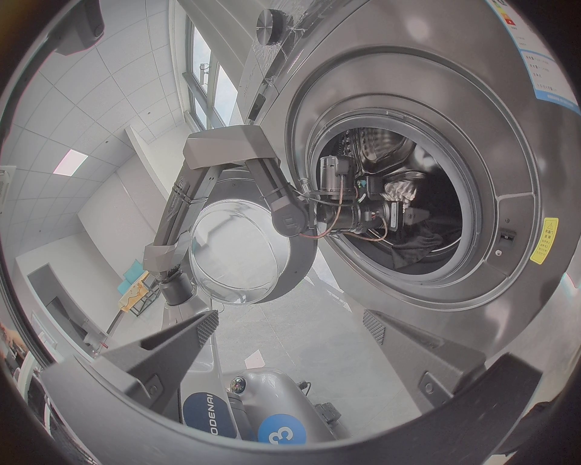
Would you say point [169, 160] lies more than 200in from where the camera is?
no
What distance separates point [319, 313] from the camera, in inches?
Depth: 25.6in.
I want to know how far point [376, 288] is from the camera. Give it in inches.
I'd estimate 15.0in.
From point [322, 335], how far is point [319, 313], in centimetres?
Straight line: 10.8cm.
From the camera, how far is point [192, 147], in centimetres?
That's 18.9cm.
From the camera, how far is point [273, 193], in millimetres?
It's 230mm away.
